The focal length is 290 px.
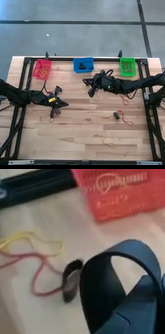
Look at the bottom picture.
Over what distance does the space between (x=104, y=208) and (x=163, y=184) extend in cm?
9.7

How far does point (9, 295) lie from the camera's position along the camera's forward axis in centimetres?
37.8

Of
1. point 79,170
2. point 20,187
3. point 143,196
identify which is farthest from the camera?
point 20,187

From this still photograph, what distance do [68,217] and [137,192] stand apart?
0.121 meters

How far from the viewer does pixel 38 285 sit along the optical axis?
383mm

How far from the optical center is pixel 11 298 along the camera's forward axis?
375 millimetres

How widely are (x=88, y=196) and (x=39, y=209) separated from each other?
121mm

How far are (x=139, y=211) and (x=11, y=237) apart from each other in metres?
0.201

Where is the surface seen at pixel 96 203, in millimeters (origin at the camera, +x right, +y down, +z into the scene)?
(22, -72, 433)

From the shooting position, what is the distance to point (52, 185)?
1.782ft

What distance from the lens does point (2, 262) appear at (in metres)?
0.426

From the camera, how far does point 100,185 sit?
519 mm

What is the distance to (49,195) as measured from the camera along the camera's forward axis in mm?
547

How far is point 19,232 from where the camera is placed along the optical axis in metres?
0.471

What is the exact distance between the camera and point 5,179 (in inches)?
22.58

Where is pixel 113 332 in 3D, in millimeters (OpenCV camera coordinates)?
(7, 17, 64)

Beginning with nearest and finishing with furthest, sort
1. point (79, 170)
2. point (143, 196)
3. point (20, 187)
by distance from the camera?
point (143, 196) → point (79, 170) → point (20, 187)

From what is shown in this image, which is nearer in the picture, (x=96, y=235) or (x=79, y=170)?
(x=96, y=235)

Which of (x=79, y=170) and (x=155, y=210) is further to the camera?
(x=79, y=170)

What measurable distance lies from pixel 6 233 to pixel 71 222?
0.325ft

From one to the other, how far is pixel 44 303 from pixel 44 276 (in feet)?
0.146

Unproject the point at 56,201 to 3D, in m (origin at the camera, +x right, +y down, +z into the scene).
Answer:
(-0.043, -0.089, 0.530)

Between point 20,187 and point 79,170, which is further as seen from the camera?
point 20,187
